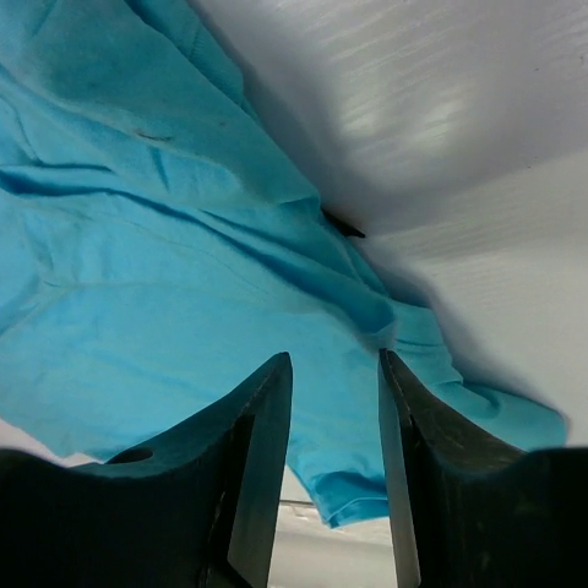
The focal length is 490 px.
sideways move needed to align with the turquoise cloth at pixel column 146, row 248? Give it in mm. 78 mm left
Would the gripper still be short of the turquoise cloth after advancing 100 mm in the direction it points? no
